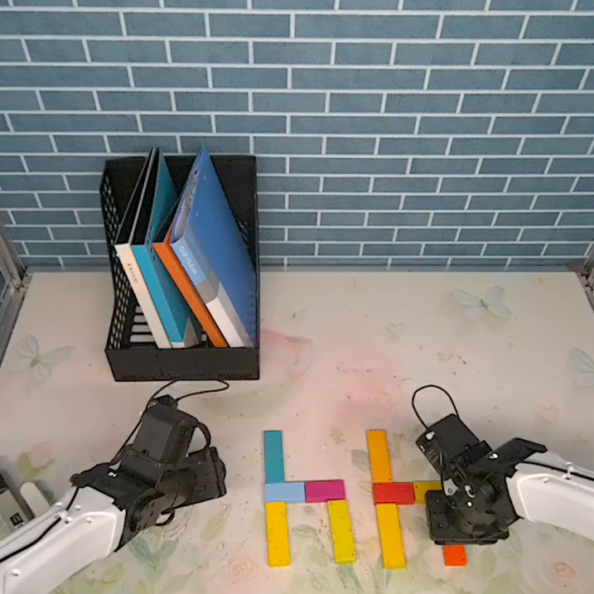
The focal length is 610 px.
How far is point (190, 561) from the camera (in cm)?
87.3
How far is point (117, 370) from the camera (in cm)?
104.5
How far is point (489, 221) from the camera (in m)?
1.192
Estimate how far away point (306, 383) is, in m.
1.066
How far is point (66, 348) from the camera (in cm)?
112.1
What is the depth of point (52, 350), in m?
1.106
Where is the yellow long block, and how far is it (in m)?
(277, 523), 0.898 m
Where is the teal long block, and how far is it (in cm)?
(274, 451), 98.1 cm
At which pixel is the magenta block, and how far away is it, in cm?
(315, 491), 92.0 cm
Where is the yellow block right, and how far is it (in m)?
(390, 530), 0.895 m
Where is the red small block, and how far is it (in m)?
(383, 493), 0.937 m
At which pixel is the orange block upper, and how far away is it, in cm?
(379, 450), 98.0 cm
